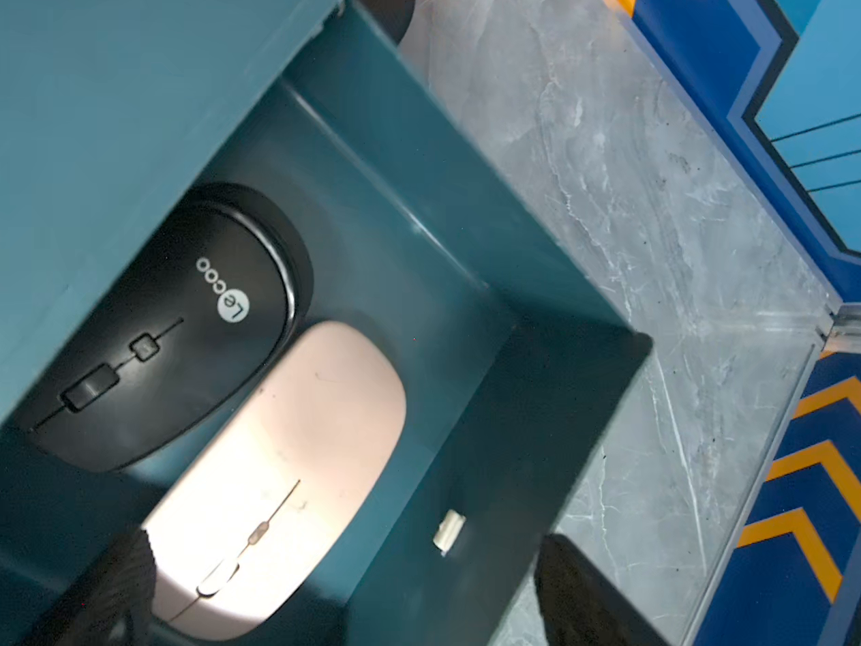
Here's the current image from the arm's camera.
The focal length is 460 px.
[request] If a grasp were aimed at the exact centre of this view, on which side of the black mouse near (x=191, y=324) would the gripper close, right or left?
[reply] Right
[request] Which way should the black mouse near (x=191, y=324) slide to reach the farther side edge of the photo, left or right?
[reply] Right
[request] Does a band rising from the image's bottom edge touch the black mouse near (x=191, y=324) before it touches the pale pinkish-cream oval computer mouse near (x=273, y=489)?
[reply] No
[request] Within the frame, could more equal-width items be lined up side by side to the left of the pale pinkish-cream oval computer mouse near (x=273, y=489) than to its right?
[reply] No
